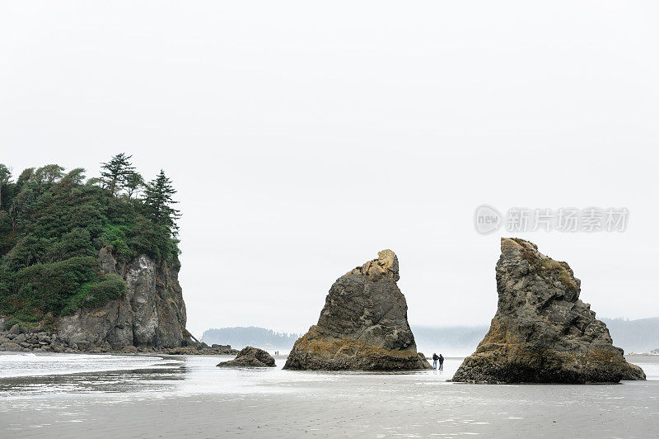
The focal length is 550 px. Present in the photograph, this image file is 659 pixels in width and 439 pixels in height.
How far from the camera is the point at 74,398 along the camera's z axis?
596 inches

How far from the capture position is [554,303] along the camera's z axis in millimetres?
26000

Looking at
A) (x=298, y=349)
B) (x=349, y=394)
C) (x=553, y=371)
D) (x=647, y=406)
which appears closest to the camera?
(x=647, y=406)

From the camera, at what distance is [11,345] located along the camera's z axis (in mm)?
64812

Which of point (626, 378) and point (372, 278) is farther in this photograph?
point (372, 278)

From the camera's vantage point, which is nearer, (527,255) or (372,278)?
(527,255)

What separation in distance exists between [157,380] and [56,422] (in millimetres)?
14210

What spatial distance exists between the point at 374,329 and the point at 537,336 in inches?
607

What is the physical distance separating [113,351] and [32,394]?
218 ft

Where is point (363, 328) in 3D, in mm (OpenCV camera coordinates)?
(2393, 7640, 38781)

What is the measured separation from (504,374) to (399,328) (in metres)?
15.4

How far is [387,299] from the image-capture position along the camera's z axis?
40.3 metres

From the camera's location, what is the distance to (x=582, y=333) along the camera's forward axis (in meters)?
25.5

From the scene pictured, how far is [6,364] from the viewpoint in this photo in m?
34.5

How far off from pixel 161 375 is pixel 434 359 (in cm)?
2401

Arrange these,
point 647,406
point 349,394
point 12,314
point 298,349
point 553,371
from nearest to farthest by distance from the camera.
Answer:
point 647,406
point 349,394
point 553,371
point 298,349
point 12,314

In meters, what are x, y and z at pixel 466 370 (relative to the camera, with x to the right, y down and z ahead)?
(6.27, 6.87, 25.31)

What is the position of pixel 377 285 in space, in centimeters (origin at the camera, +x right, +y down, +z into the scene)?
(353, 480, 4062)

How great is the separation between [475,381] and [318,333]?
52.7 feet

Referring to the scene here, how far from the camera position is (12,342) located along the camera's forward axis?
69.2 meters

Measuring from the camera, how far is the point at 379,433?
9750mm

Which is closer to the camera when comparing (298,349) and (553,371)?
(553,371)

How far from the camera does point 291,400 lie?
52.3 ft
